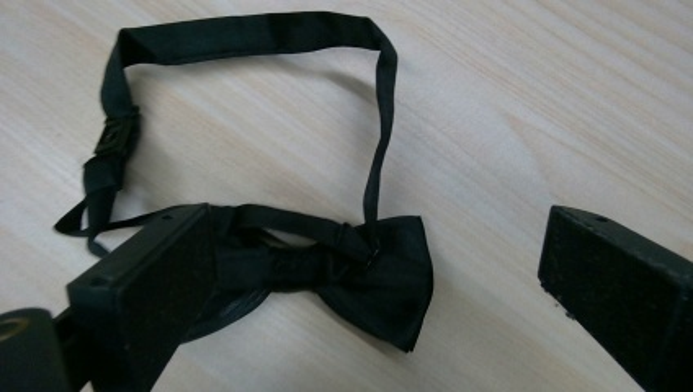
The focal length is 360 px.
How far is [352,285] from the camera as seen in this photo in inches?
4.89

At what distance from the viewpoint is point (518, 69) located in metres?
0.147

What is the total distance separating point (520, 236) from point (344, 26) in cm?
11.0

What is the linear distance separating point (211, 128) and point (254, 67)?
0.030 m

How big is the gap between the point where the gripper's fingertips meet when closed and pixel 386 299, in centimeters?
3.4

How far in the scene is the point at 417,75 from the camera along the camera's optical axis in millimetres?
146

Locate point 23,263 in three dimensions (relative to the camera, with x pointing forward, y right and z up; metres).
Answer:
(0.136, -0.125, -0.026)

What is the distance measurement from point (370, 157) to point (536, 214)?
71mm

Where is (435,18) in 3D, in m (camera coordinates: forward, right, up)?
(0.147, 0.037, 0.074)

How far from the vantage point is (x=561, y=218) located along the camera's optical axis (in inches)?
3.34

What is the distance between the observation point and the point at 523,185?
0.143 m

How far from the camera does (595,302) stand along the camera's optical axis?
2.98 inches

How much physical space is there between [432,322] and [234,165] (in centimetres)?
9.9

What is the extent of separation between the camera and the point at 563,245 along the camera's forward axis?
84 millimetres

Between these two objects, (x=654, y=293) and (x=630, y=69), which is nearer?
(x=654, y=293)

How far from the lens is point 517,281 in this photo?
5.51 inches

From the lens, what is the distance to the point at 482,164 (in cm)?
14.4

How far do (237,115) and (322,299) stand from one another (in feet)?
0.261

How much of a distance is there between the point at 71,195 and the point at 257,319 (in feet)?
0.290

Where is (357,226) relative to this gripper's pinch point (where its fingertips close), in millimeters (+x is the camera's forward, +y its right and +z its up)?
(21, -5, -5)

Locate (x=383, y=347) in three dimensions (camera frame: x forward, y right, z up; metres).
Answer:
(0.136, 0.014, -0.058)

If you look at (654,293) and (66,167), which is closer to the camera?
(654,293)

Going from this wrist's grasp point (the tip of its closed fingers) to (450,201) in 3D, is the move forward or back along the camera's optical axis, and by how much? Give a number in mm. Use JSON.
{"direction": "forward", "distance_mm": 30}

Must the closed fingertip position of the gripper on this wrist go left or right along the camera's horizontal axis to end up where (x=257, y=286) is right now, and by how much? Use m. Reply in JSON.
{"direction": "left", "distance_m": 0.039}
